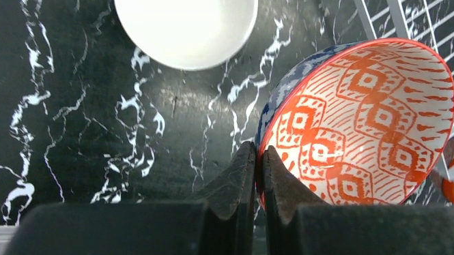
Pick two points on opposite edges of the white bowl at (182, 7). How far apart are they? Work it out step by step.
Actual size: about 11.1 cm
Endpoints: (115, 7), (257, 7)
Apparent size = 257 - 115 = 142 px
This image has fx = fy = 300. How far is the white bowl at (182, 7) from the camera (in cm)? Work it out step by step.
Distance from the camera = focal length * actual size / apparent size = 300 * 11.1 / 142 = 23.5 cm
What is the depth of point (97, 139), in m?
0.308
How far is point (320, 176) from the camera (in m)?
0.185
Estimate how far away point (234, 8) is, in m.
0.260
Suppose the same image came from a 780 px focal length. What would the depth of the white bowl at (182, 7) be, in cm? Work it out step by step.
Distance from the camera = focal length * actual size / apparent size = 780 * 11.1 / 142 = 61.0 cm
